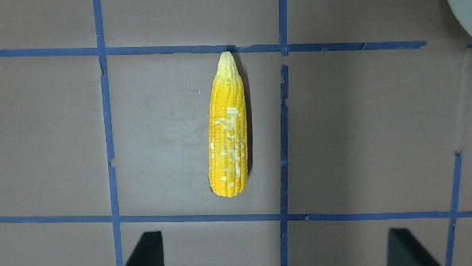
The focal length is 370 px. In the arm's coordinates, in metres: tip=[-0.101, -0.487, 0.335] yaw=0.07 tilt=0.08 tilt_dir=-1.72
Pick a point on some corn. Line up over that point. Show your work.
Corn: at (228, 115)
Spot straight below the gripper: (257, 103)
Offset right in the picture ≈ -0.037 m
Offset up in the picture ≈ -0.006 m
Picture right, in the arm's axes = (cos(yaw), sin(yaw)) = (cos(0.07), sin(0.07)) = (0.998, 0.070)
Picture up, in the arm's axes = (-sin(yaw), cos(yaw)) = (-0.070, 0.998)
Move = offset right × picture right + offset up × picture up = -0.037 × (0.998, 0.070) + (-0.006) × (-0.070, 0.998) = (-0.037, -0.009) m
New position = tip + move = (-0.101, -0.487) + (-0.037, -0.009) = (-0.138, -0.496) m
Distance to move = √((-0.037)² + (-0.009)²) = 0.038 m
Already lined up (within 0.02 m)? 0.038 ≥ 0.02, so no
